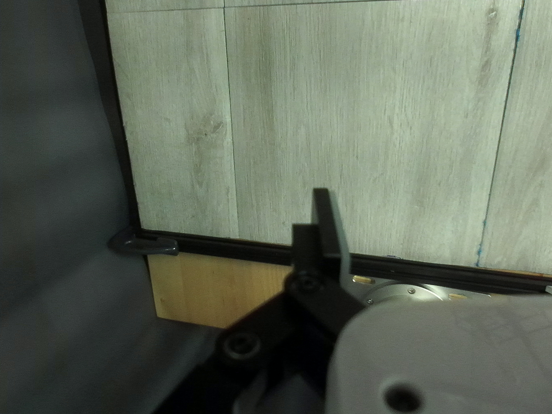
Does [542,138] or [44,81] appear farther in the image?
[44,81]

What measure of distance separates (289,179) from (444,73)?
0.695ft

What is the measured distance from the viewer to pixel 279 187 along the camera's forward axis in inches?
21.20

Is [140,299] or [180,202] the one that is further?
[140,299]

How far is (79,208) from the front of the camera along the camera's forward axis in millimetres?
559

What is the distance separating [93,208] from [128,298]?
0.148 metres

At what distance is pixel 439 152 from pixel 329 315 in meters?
0.415

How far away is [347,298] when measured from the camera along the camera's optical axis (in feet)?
0.332

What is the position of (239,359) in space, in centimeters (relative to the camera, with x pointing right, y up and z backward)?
(-0.8, -3.4, -9.3)

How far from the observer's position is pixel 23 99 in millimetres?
490

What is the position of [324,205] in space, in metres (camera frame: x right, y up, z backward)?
(0.015, 0.000, -0.131)

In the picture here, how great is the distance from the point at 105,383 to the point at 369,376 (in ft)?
1.993

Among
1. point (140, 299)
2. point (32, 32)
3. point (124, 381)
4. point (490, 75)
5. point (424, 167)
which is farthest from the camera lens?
point (140, 299)

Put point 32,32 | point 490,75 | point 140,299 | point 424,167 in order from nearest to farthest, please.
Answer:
point 490,75 → point 424,167 → point 32,32 → point 140,299

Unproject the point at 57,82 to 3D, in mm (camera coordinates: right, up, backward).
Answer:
(-277, 158, -536)

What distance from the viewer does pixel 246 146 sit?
1.746ft

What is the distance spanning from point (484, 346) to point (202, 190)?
1.713 feet

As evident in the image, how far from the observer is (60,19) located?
54.7 cm

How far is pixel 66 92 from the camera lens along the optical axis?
548 mm

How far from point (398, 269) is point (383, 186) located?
0.375ft

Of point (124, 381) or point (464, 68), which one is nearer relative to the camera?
point (464, 68)

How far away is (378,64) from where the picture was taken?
45.1 cm

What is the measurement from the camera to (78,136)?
0.562 meters
